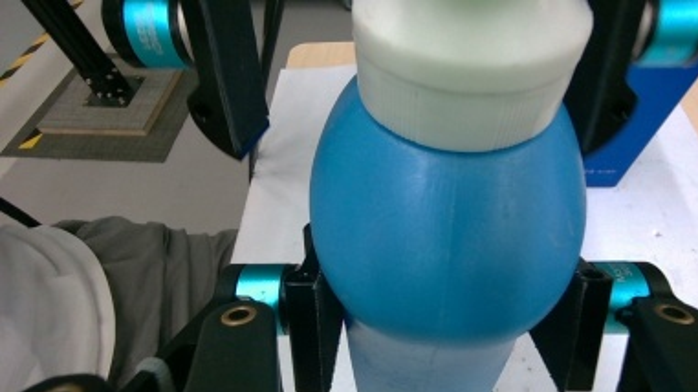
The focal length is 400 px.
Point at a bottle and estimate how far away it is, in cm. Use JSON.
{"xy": [449, 184], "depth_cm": 5.4}
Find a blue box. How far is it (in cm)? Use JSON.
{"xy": [658, 85], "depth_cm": 30.4}
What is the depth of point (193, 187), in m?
1.292
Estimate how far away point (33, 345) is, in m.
0.302
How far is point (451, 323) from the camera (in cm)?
6.2
